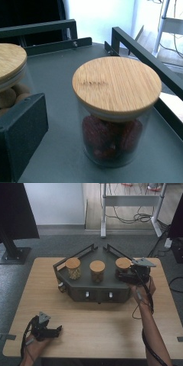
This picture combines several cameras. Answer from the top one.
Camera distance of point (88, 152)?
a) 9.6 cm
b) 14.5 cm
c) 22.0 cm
b)
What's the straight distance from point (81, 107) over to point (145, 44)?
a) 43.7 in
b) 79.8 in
b)
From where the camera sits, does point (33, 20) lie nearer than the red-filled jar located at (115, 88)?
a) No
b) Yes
a)
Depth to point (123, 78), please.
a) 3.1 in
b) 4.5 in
b)
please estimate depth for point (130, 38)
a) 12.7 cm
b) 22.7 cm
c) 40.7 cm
b)
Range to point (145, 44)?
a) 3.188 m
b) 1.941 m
b)
